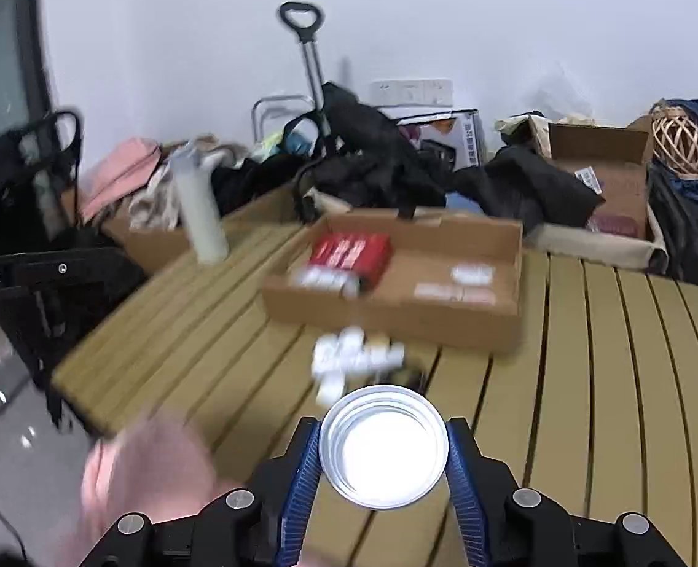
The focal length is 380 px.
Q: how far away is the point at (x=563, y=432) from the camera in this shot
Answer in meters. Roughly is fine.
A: Approximately 0.29 m.
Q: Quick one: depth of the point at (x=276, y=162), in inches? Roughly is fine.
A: Approximately 37 in.
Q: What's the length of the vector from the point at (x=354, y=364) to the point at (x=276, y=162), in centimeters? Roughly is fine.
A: Approximately 72 cm.
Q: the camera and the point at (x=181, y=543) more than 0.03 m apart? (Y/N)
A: Y.
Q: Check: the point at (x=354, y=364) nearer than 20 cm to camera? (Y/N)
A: N.
